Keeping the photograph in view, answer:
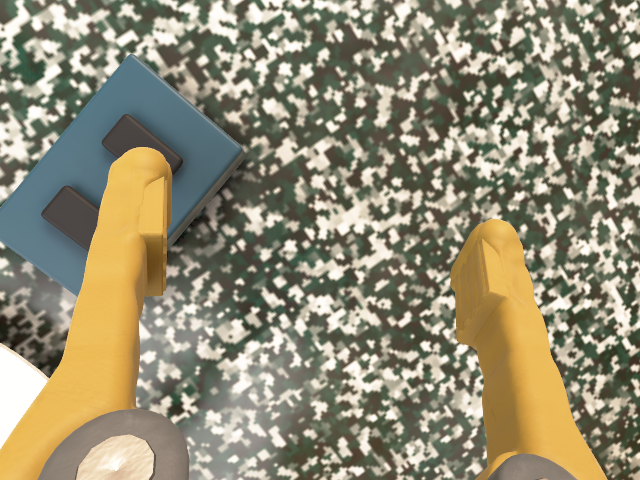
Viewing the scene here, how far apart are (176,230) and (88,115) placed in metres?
0.05

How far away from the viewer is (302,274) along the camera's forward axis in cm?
19.2

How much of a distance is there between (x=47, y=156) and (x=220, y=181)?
6.5cm

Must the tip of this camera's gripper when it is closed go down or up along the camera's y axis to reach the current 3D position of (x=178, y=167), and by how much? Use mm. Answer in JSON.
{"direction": "up", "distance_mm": 21}

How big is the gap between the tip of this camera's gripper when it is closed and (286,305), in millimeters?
72

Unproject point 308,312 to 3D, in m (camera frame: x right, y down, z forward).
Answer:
(-0.006, 0.036, 0.195)

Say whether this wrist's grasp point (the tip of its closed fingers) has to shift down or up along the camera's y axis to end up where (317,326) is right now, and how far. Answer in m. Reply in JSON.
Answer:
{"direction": "down", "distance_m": 0.051}

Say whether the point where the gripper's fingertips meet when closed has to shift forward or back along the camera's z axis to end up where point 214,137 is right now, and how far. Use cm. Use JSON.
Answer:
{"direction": "forward", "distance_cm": 2.0}

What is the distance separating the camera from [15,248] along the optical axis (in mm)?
152

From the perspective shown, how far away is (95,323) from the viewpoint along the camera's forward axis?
2.75 inches

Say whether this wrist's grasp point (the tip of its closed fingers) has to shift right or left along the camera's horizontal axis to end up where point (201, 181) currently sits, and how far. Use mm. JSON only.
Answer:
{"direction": "left", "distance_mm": 49}

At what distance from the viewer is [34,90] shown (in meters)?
0.17

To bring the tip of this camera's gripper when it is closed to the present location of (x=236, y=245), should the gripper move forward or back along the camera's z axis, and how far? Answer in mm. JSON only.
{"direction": "forward", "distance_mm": 51}

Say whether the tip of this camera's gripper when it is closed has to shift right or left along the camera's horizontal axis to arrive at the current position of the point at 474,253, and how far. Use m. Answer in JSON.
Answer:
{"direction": "right", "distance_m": 0.049}

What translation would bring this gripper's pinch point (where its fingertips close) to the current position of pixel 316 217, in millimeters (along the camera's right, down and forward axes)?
(-3, -4, 54)

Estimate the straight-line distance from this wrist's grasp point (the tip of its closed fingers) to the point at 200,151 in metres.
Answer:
0.06

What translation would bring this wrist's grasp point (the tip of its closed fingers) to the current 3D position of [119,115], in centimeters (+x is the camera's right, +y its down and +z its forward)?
(-7.9, -4.1, 1.5)

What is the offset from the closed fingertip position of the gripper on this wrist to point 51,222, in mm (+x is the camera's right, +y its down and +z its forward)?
(-104, 0, 13)

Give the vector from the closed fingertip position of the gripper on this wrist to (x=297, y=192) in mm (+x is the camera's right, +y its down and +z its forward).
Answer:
(-12, -16, 52)

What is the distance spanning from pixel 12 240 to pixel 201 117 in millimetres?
88
